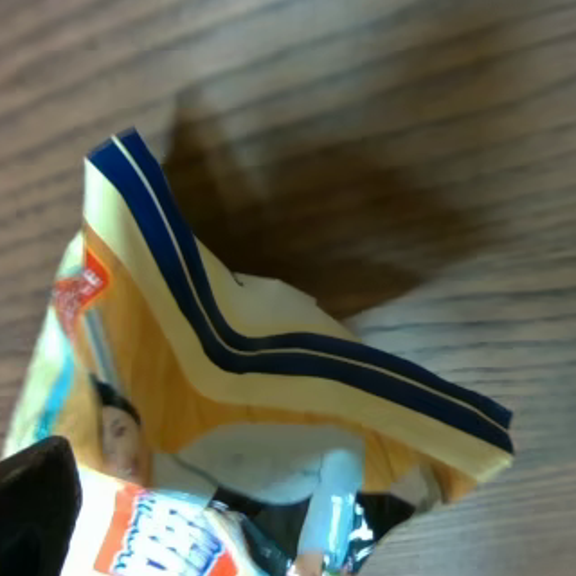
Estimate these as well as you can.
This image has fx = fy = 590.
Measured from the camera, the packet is 124 mm away.
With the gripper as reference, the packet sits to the left.
